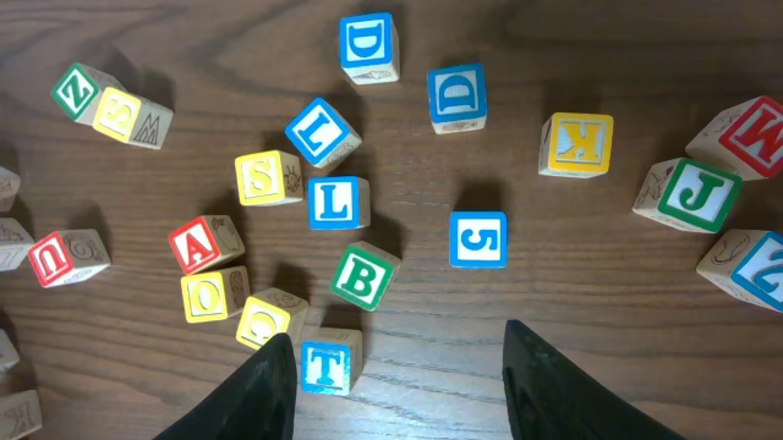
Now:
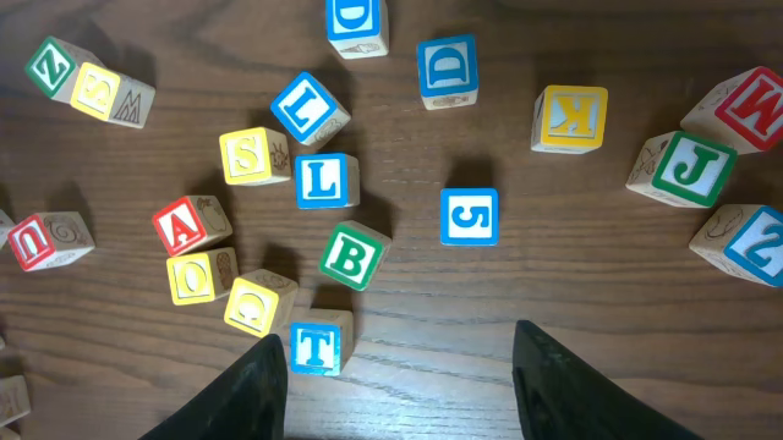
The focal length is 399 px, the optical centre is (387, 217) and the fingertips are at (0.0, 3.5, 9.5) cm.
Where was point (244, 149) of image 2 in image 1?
[258, 171]
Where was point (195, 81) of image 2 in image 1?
[212, 104]
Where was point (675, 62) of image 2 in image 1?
[679, 90]
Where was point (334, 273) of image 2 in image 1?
[345, 293]
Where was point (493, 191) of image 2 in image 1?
[501, 214]
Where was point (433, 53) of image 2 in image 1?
[443, 80]
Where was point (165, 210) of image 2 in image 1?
[181, 230]
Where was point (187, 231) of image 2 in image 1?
[202, 250]
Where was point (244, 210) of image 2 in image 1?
[256, 230]
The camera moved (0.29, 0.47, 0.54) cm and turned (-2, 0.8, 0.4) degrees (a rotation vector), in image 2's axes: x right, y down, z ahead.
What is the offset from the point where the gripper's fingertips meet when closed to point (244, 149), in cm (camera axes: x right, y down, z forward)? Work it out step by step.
In image 1: (258, 171)
Lens distortion: small
Corrected for the turn = (258, 171) rotated by (2, -0.8, -0.4) degrees = (251, 158)
Shift in y = 158 - 149 = 9 px, too small to triangulate
Estimated depth ≈ 23.2 cm
Right of the camera = (x - centre x) * depth / focal length = (244 - 387) * 23.2 / 399 = -8.3 cm
Down from the camera = (y - centre y) * depth / focal length = (149 - 217) * 23.2 / 399 = -4.0 cm
Offset = (right, down, depth) - fingertips = (-8.3, -4.0, 23.2) - (0.0, 3.5, 9.5) = (-8.3, -7.5, 13.7) cm
Between the fingers? no
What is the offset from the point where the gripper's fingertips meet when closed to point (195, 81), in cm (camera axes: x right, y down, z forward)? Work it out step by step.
In image 1: (212, 104)
Lens distortion: small
Corrected for the turn = (212, 104) rotated by (2, -0.8, -0.4) degrees = (203, 89)
Shift in x = 203 - 195 = 8 px, too small to triangulate
Estimated depth ≈ 26.8 cm
Right of the camera ≈ -13.1 cm
Down from the camera ≈ -9.3 cm
Offset = (right, down, depth) - fingertips = (-13.1, -9.3, 26.8) - (0.0, 3.5, 9.5) = (-13.1, -12.8, 17.3) cm
Between the fingers? no
